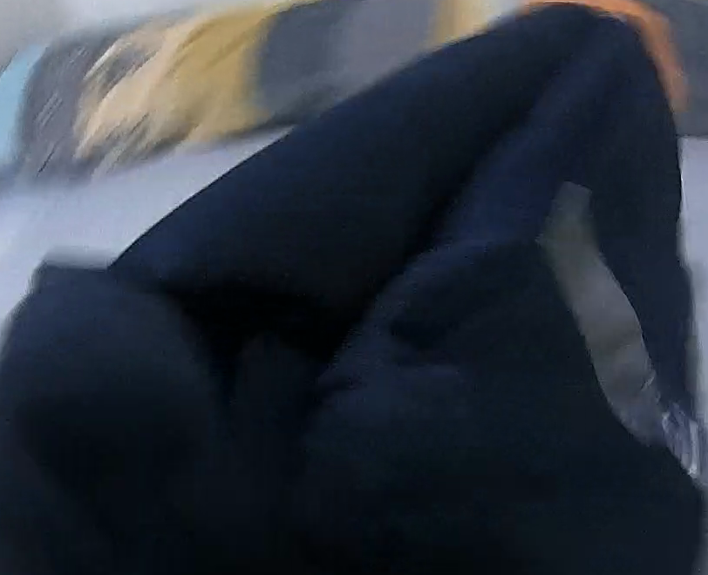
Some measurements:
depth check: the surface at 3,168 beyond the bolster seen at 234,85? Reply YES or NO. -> YES
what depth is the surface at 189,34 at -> 65.1 centimetres
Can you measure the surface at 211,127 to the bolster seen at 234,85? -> 5.9 centimetres
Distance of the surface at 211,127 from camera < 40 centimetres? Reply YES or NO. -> NO
